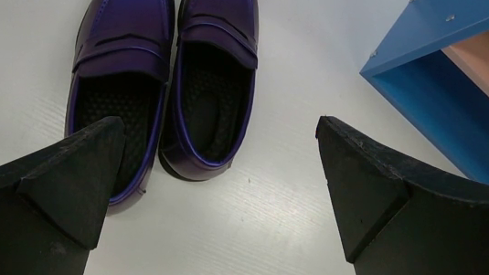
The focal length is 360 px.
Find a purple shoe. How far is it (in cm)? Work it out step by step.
Position in the image: (124, 38)
Edge pixels: (74, 62), (168, 75)
Apparent size = sqrt((168 - 74)^2 + (75 - 62)^2) = 95 px
Actual size ≈ 8.8 cm
Depth = focal length * actual size / apparent size = 360 * 8.8 / 95 = 33.3 cm
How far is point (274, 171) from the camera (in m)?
0.426
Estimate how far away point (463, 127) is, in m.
0.512
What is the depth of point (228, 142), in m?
0.369
